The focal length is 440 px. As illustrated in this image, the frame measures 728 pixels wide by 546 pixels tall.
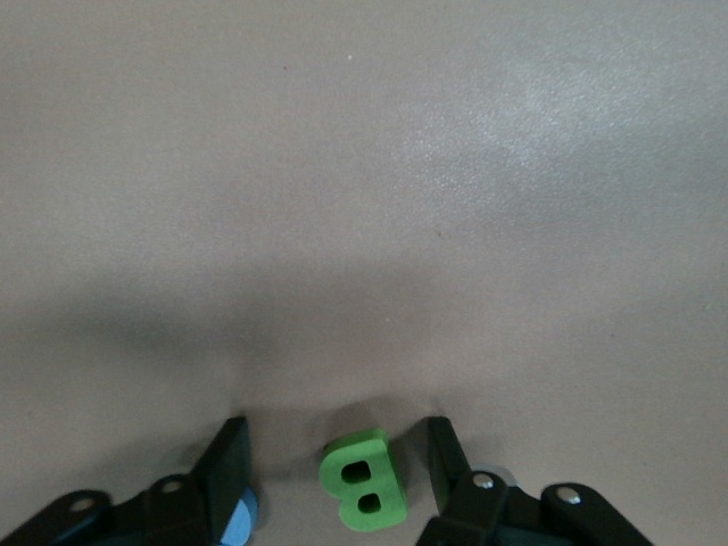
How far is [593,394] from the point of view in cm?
14.9

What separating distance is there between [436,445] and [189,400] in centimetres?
8.5

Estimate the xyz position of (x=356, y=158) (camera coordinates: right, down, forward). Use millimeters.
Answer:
(-3, -38, 143)

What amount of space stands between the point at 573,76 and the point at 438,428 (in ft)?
0.39

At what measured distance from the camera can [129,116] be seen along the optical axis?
143 millimetres

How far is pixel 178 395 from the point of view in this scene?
5.99 inches

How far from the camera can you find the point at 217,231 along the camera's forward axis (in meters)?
0.15

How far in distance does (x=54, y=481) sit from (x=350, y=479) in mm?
108

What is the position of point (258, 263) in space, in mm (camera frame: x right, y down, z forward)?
(-36, -4, 147)

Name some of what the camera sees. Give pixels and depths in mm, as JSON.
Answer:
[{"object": "blue letter", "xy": [239, 521], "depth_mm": 148}]

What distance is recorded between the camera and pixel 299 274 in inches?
5.78

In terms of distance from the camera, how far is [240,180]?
144 millimetres

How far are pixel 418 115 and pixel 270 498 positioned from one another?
141 millimetres

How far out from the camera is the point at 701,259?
0.14m

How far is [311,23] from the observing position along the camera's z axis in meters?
0.14
